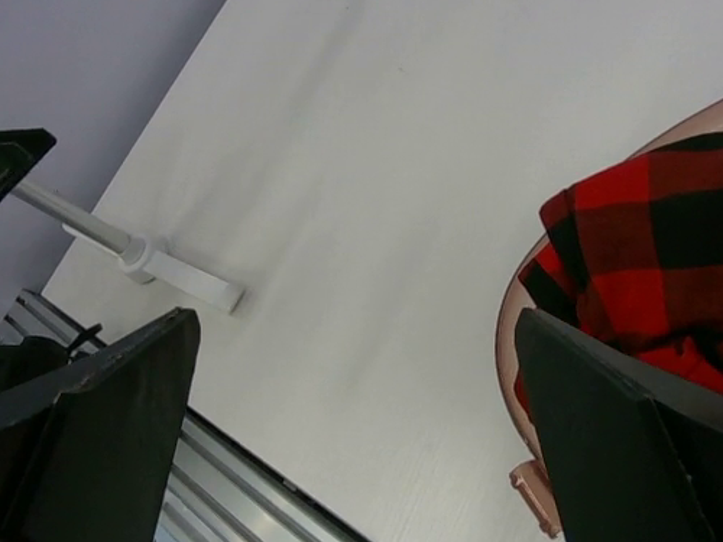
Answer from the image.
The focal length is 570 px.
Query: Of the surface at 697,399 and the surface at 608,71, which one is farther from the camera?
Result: The surface at 608,71 lies farther out.
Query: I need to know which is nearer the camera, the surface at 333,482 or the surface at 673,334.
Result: The surface at 673,334 is the nearer one.
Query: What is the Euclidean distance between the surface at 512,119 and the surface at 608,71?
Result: About 92 millimetres, straight-line.
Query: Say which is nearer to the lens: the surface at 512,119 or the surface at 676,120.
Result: Pretty sure it's the surface at 676,120.
